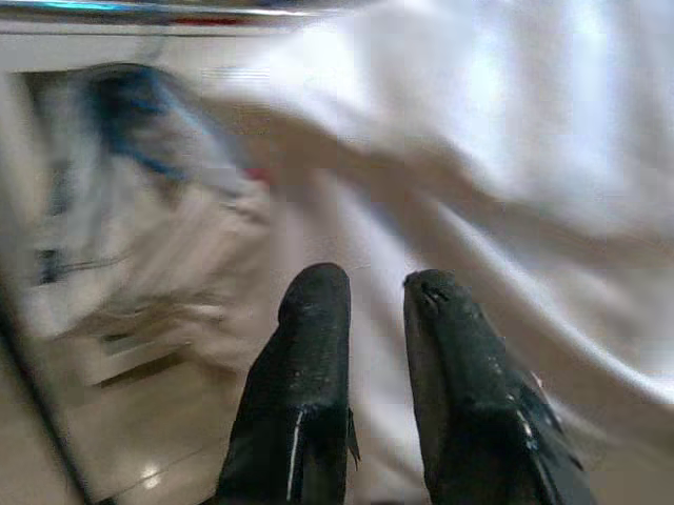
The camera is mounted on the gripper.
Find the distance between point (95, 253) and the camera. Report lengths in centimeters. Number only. 48.0
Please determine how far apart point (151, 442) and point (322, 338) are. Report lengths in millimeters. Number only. 1041
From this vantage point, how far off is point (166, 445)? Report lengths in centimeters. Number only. 92.8
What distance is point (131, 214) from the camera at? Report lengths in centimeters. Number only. 49.7
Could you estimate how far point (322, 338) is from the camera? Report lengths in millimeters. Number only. 68
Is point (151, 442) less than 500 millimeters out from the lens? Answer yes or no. no
